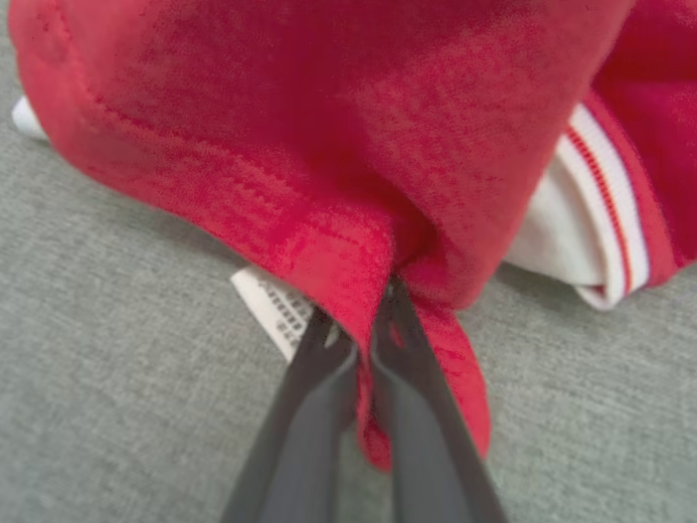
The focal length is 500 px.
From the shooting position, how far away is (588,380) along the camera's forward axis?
0.096 metres

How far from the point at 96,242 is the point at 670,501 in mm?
124

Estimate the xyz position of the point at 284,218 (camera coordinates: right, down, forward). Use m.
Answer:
(-0.013, -0.009, 0.098)

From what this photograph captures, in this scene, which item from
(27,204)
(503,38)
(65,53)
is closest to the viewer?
(503,38)

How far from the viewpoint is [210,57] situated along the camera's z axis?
7.3 centimetres

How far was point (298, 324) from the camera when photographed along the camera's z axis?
102 millimetres

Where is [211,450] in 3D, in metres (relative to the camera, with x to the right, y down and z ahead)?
(-0.025, 0.034, 0.090)

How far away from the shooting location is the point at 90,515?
0.280ft

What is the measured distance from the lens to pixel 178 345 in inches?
3.93

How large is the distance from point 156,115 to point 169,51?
14 mm

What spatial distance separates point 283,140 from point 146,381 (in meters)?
0.053

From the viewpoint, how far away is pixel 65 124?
8.9 cm

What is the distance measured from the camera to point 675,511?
0.085 metres

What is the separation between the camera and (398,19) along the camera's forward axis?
0.066m

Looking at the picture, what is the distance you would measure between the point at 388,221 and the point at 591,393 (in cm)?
5.0

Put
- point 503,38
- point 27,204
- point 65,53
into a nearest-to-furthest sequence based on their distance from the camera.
point 503,38
point 65,53
point 27,204

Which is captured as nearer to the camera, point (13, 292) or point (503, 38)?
point (503, 38)

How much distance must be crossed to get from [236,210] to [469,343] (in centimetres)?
5.3

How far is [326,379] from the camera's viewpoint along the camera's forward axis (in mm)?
77

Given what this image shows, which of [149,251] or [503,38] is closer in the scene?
[503,38]

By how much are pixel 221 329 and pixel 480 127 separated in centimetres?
6.4

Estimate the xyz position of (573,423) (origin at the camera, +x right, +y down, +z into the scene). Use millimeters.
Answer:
(41, 30, 93)

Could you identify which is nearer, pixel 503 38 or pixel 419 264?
pixel 503 38
